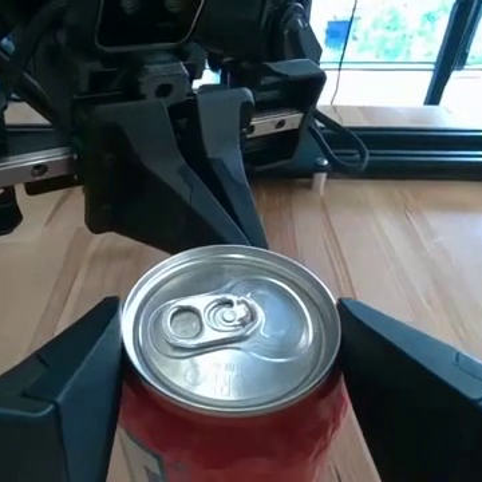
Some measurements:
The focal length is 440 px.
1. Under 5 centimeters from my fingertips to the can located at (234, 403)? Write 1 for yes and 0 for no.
1
